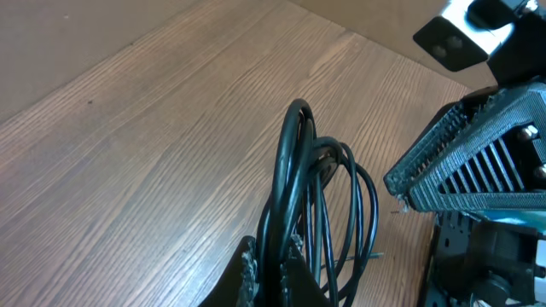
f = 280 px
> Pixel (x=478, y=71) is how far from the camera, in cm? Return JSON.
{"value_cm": 70.7}
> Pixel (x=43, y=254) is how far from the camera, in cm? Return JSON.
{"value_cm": 38.4}
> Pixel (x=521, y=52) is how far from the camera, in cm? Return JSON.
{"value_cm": 15.1}
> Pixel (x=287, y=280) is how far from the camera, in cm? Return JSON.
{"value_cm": 6.8}
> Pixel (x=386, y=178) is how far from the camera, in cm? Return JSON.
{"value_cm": 19.0}
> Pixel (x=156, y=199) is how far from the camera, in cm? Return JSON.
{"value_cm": 45.1}
